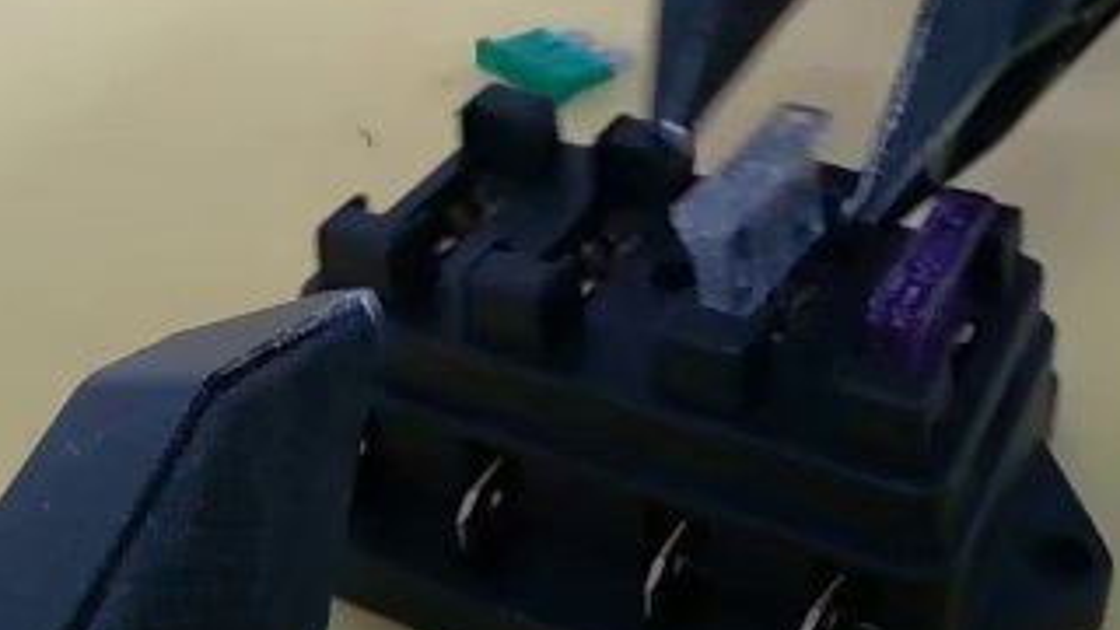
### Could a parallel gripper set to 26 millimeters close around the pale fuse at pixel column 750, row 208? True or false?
True.

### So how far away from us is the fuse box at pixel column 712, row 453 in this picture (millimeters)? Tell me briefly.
Looks like 118 millimeters.

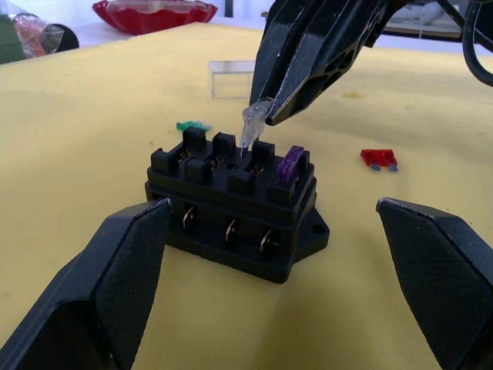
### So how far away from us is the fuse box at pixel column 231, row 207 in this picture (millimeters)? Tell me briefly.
Looks like 120 millimeters.

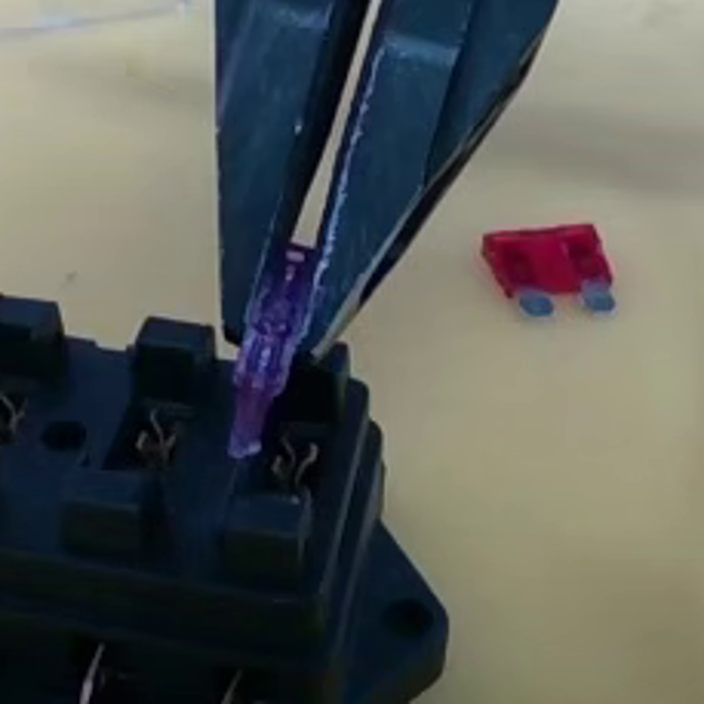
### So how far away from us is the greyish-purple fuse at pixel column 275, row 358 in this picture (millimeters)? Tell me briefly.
Looks like 123 millimeters.

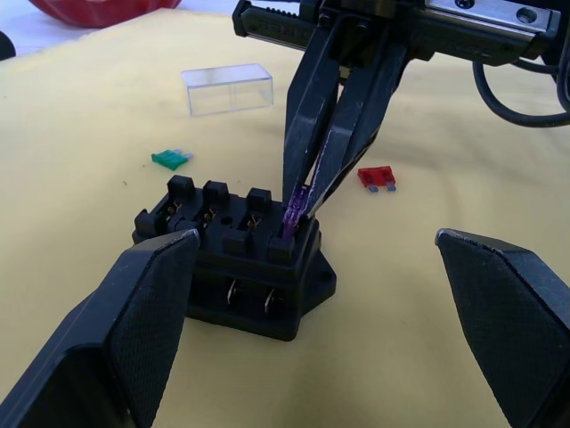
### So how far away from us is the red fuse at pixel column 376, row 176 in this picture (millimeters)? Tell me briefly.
Looks like 208 millimeters.

